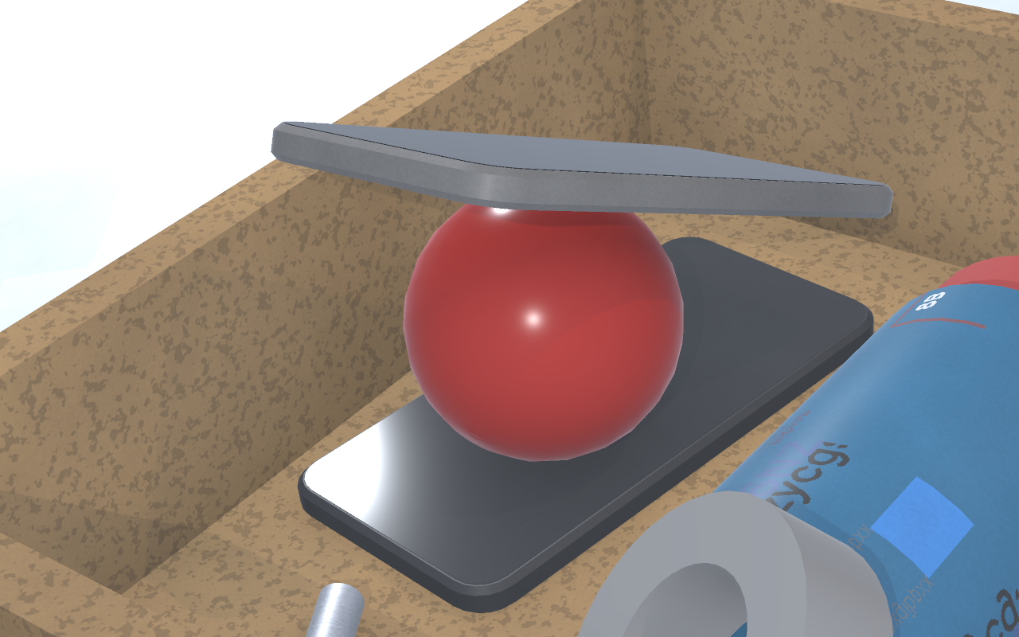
Which one is deeper in the image, the spot at <542, 6> or the ball at <543, 328>?
For the ball at <543, 328> versus the spot at <542, 6>, the deeper object is the spot at <542, 6>.
Is the camera closer to the spot at <634, 41> than to the phone at <561, 509>? True or false?
False.
Tell me the distance from the viewpoint to the spot at <370, 317>.
Looking through the camera, the spot at <370, 317> is about 51.3 cm away.
How far into the scene is the spot at <424, 408>, counting from the camera?
The spot at <424, 408> appears at a camera distance of 50.3 cm.
Tell me the distance from the viewpoint to the spot at <154, 447>.
The spot at <154, 447> appears at a camera distance of 46.2 cm.
Seen from the camera, which is farther off, the spot at <985, 2> or the spot at <515, 304>?
Seen from the camera, of the spot at <985, 2> and the spot at <515, 304> the further one is the spot at <985, 2>.
Between the ball at <543, 328> and the spot at <985, 2>, what's the distance?
From the ball at <543, 328> to the spot at <985, 2> it is 32.4 cm.
